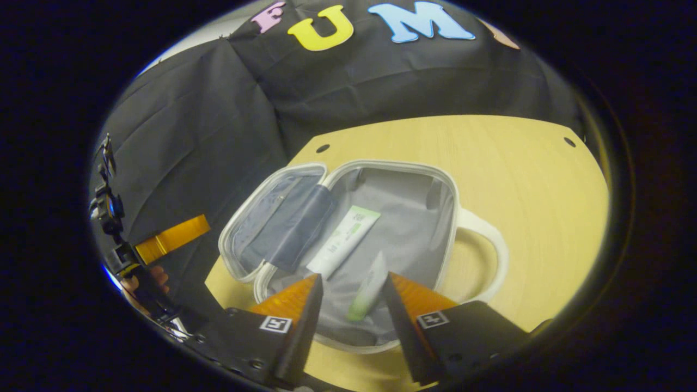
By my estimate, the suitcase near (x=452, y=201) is 20.6 centimetres from the camera.
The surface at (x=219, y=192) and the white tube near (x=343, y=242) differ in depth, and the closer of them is the white tube near (x=343, y=242).
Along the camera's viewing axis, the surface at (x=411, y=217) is 28.0 centimetres out.
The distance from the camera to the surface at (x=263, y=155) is 84.9 centimetres.
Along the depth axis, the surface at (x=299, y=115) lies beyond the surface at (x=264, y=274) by 55.7 centimetres.
